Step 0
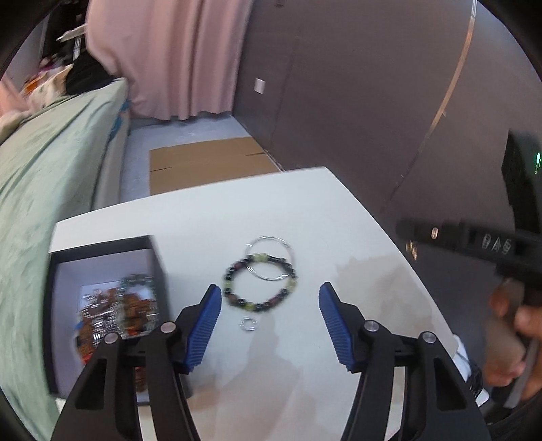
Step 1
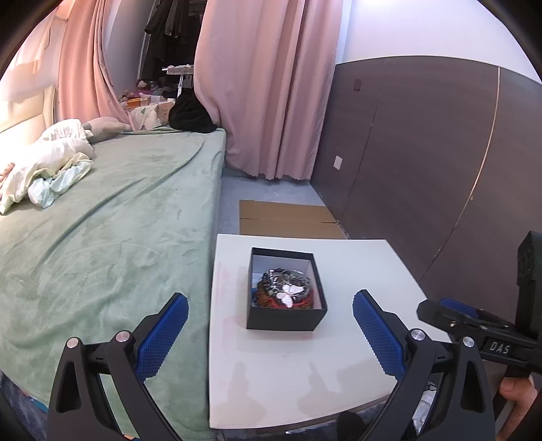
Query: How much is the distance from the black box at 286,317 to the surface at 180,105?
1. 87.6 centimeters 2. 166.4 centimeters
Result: 2. 166.4 centimeters
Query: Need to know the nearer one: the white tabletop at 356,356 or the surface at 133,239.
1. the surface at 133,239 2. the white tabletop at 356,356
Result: 2. the white tabletop at 356,356
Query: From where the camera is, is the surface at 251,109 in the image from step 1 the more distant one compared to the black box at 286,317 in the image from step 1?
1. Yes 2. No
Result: 1. Yes
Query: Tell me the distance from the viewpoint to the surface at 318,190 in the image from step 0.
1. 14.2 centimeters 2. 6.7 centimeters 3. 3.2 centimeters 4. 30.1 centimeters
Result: 4. 30.1 centimeters
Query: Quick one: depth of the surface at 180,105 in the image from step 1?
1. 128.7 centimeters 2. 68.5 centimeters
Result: 1. 128.7 centimeters
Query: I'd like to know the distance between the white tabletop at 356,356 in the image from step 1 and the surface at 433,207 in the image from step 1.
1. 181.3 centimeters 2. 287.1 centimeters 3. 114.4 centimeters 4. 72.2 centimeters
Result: 4. 72.2 centimeters
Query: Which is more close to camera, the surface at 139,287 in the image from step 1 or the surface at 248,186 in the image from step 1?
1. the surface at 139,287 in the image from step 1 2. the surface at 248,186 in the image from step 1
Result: 1. the surface at 139,287 in the image from step 1
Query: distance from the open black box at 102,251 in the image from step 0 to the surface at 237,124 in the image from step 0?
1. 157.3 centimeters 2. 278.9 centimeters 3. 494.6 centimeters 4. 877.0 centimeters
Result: 1. 157.3 centimeters
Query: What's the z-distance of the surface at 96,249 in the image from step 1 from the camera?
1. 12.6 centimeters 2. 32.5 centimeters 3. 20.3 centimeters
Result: 2. 32.5 centimeters
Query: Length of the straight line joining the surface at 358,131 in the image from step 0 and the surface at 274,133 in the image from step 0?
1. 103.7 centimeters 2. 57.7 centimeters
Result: 2. 57.7 centimeters
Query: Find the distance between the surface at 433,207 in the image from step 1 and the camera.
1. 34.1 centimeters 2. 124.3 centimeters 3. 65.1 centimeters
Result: 3. 65.1 centimeters
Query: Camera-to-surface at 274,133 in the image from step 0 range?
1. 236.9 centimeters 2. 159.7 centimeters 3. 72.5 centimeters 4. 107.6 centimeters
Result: 4. 107.6 centimeters
